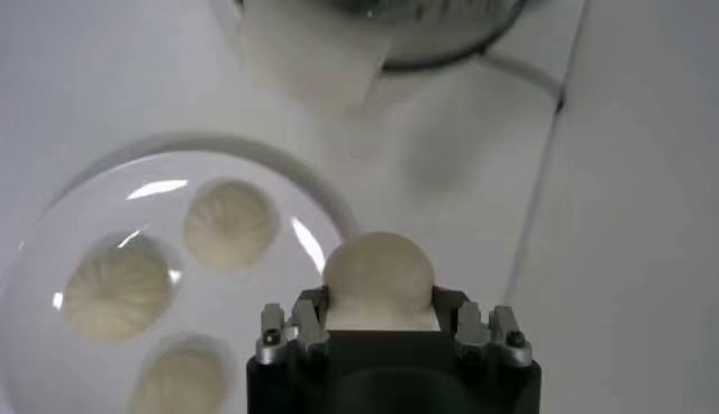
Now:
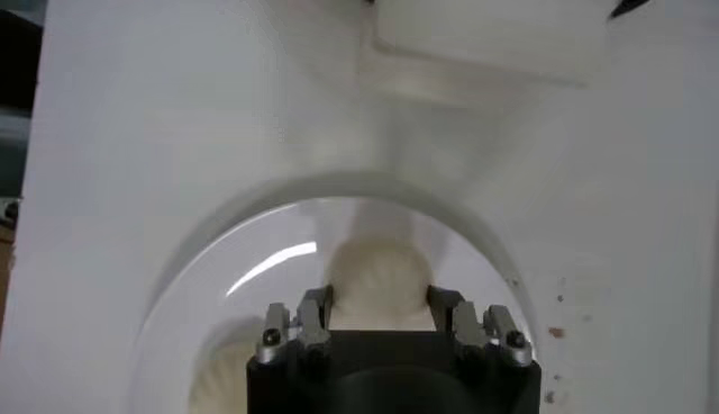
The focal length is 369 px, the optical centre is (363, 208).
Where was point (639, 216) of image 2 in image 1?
[441, 257]
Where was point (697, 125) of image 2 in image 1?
[497, 208]
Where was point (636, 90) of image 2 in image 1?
[465, 171]
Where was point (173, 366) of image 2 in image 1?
[49, 258]
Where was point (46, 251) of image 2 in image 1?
out of view
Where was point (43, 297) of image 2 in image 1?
out of view
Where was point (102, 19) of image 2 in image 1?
out of view
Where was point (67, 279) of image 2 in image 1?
out of view
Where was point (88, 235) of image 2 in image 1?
[10, 136]
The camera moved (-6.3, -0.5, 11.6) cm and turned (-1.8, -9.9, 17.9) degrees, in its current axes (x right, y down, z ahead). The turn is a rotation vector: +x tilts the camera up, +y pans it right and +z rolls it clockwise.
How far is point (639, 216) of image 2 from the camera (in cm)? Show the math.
In image 1: (441, 257)
Lens distortion: small
Without the rotation = (441, 257) rotated by (1.8, 9.9, -17.9) degrees = (520, 210)
Parallax in x = 520 - 639 = -119 px
Pixels from centre = 520 - 363 = 157 px
Depth = (focal length * move right - pixels from centre * move ahead) / parallax = (369 * (-6.3) - 157 * 11.6) / (-119) = (-2324.7 - 1821.2) / (-119) = -4145.9 / (-119) = 34.8 cm
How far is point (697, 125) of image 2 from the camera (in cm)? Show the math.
In image 1: (497, 208)
Lens distortion: small
Without the rotation = (497, 208) rotated by (1.8, 9.9, -17.9) degrees = (565, 141)
Parallax in x = 565 - 697 = -132 px
Pixels from centre = 565 - 363 = 202 px
Depth = (focal length * move right - pixels from centre * move ahead) / parallax = (369 * (-6.3) - 202 * 11.6) / (-132) = (-2324.7 - 2343.2) / (-132) = -4667.9 / (-132) = 35.4 cm
